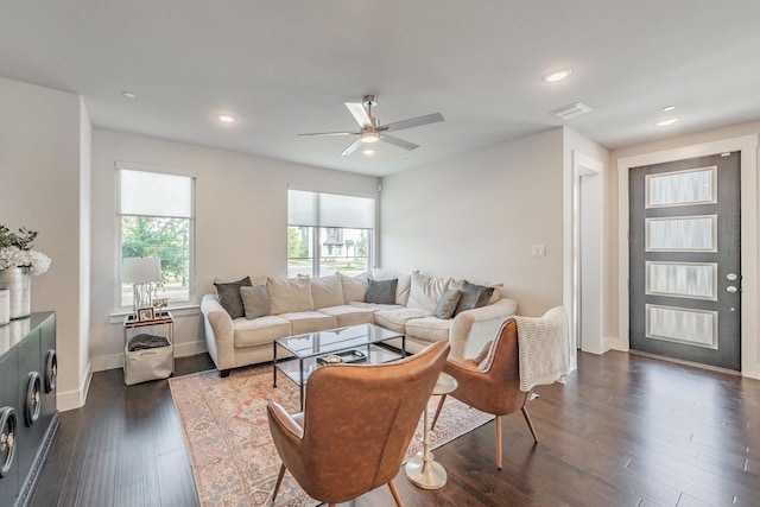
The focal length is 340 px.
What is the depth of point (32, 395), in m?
1.938
